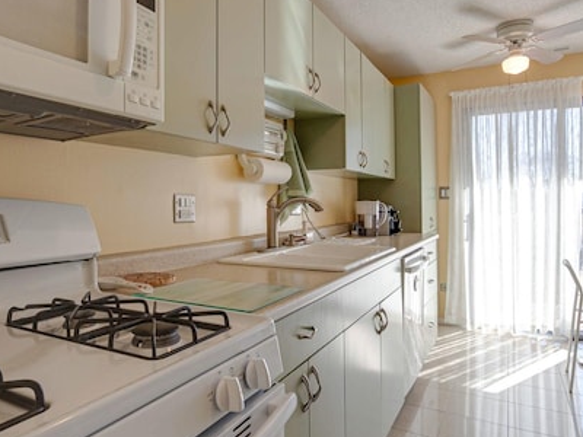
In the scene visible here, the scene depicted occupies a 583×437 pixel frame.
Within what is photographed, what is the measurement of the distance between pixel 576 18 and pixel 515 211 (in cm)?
154

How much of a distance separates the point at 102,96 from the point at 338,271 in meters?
0.98

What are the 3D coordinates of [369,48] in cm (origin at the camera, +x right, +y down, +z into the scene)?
(62, -137, 343)

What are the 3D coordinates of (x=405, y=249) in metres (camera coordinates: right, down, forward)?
(0.61, 0.16, 2.38)

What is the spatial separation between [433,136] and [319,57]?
221 cm

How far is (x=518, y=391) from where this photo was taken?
109 inches

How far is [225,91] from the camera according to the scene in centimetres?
138

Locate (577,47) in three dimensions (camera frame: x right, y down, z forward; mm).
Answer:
(2253, -1364, 3472)

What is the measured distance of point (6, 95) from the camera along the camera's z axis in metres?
0.74

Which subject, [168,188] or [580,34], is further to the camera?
[580,34]

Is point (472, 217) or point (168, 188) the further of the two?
point (472, 217)

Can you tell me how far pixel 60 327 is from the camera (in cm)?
85

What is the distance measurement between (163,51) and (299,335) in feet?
2.65

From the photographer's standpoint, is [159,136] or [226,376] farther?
[159,136]

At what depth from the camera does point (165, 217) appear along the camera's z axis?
5.11ft

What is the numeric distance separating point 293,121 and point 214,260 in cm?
118

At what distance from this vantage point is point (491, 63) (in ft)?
12.5

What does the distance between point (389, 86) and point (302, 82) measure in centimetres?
179

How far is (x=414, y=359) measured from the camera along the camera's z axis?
2622mm

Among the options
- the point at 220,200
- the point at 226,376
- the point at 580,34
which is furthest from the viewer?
the point at 580,34

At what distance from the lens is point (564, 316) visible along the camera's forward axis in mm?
3689

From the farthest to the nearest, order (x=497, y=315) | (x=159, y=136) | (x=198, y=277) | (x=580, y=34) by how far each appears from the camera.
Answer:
(x=497, y=315) > (x=580, y=34) > (x=198, y=277) > (x=159, y=136)

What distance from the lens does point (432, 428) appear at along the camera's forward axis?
2.30 m
